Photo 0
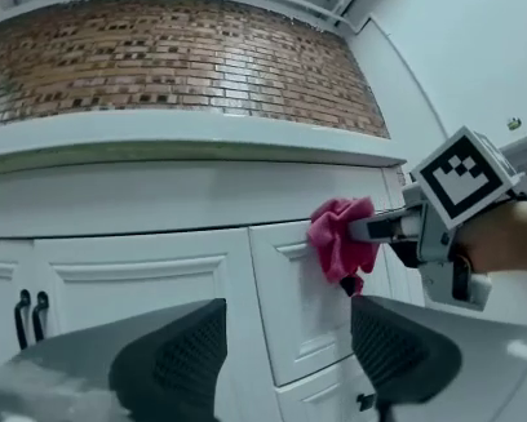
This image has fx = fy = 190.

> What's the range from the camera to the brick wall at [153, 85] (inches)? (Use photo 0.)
approximately 29.6 inches
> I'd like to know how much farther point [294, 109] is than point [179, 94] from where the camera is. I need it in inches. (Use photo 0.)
approximately 7.1 inches
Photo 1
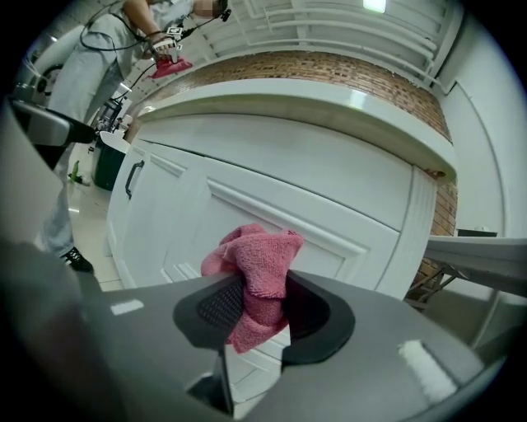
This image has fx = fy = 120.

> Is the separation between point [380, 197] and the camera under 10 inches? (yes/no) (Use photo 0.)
no
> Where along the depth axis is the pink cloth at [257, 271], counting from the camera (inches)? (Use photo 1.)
approximately 3.3 inches
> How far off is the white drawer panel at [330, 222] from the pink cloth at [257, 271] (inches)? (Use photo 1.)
approximately 3.5 inches
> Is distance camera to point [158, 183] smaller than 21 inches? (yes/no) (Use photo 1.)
yes
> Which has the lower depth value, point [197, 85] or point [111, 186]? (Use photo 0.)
point [111, 186]
